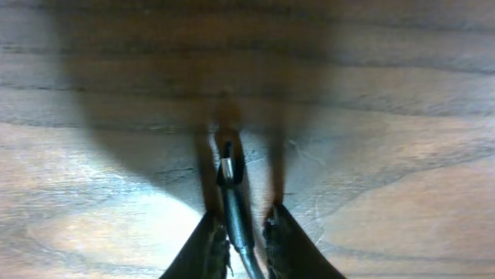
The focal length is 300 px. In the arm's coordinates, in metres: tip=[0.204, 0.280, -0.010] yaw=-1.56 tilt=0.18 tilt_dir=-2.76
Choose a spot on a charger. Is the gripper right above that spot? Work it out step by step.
Charger: pixel (233, 201)
Going straight down, the gripper lands at: (234, 230)
Gap right in the image ~ -0.001 m
Gap up in the image ~ 0.013 m
Image right, in the arm's axes = (cos(yaw), sin(yaw)) = (cos(-1.56), sin(-1.56)) = (0.011, -1.000)
Image up, in the arm's axes = (-sin(yaw), cos(yaw)) = (1.000, 0.011)
Move = gap right * image right + gap up * image up = -0.001 * (0.011, -1.000) + 0.013 * (1.000, 0.011) = (0.013, 0.001) m
Target = tip + move = (0.204, 0.280) + (0.013, 0.001) = (0.217, 0.281) m
Length of the move = sqrt(0.013**2 + 0.001**2) = 0.013 m
Lined up (within 0.02 m)? 0.013 < 0.02, so yes
